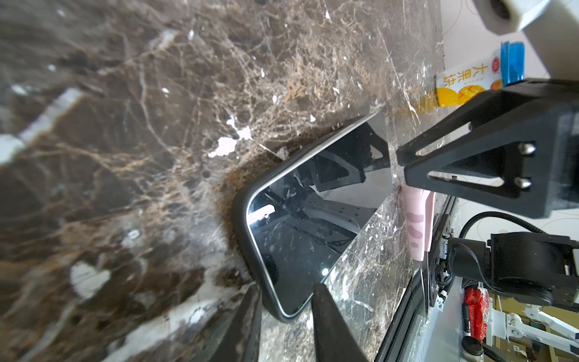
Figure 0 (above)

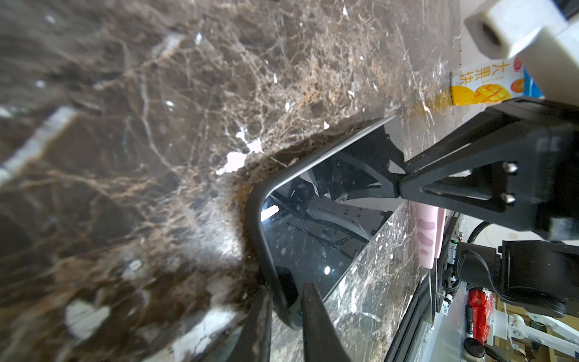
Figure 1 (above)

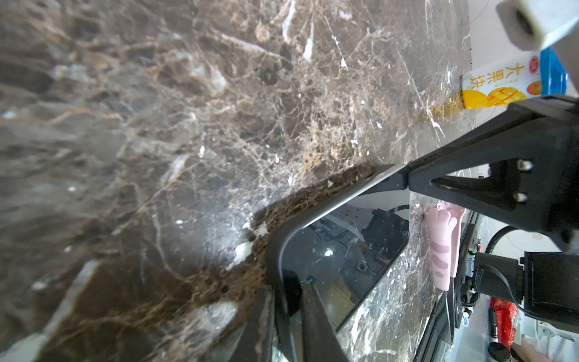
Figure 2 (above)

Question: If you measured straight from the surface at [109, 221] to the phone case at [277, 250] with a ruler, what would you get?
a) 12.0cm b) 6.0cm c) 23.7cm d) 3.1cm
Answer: b

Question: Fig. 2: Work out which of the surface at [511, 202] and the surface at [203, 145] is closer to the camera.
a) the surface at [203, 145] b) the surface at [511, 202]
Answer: a

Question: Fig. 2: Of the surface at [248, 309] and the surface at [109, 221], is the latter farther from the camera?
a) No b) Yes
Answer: a

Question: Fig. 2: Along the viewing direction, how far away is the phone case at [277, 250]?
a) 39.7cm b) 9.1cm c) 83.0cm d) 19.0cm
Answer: b

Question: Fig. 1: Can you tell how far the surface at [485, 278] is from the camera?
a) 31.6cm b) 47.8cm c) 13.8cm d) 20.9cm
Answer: a

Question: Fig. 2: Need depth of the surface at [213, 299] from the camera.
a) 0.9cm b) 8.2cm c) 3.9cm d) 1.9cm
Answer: b

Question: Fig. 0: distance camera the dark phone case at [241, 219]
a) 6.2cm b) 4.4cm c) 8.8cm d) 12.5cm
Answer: c

